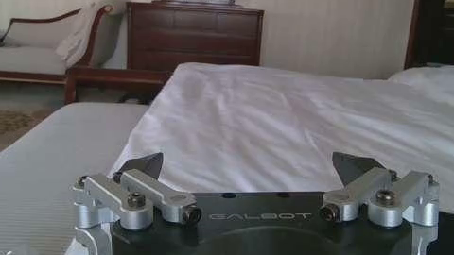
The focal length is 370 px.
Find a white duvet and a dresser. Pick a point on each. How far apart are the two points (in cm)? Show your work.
White duvet: at (234, 128), depth ≈ 93.9 cm
Dresser: at (171, 34), depth ≈ 317.8 cm
Offset across the image ≈ 68.9 cm
Depth offset = 317.8 - 93.9 = 223.9 cm
Straight-line distance = sqrt(offset across the image^2 + depth offset^2) = sqrt(68.9^2 + 223.9^2) = 234.3 cm
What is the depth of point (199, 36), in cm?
319.2
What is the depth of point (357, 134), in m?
0.96
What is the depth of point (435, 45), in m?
3.54
